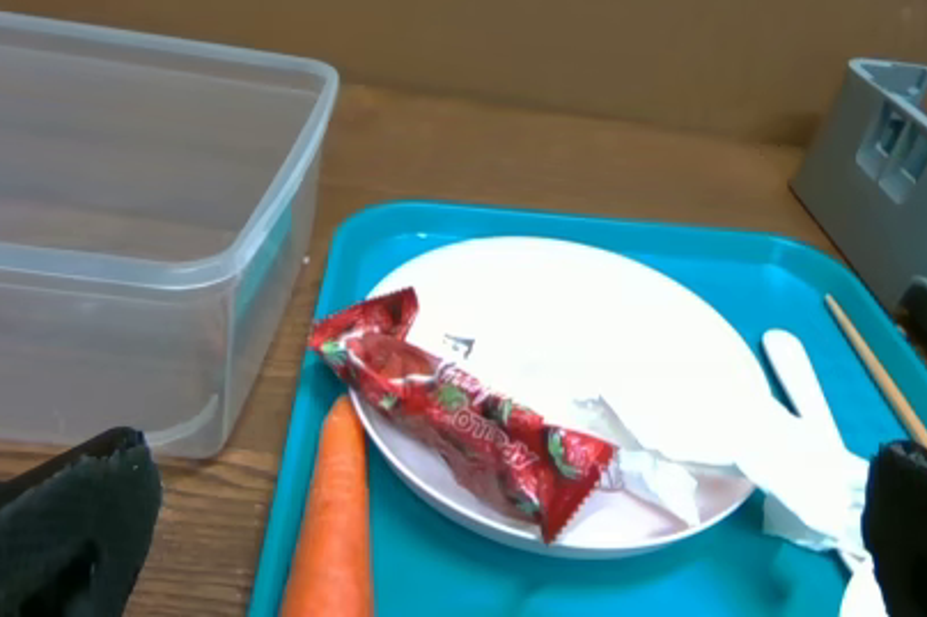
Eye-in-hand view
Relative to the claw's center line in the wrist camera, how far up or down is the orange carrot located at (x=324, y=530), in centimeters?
12.5 cm down.
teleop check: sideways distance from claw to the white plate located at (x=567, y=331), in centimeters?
2.6 cm right.
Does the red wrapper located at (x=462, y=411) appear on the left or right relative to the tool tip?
Left.
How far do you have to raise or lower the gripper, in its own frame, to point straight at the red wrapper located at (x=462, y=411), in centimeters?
10.7 cm down.
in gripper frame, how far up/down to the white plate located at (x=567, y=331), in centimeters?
14.3 cm down.
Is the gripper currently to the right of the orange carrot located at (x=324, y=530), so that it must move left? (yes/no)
Yes.
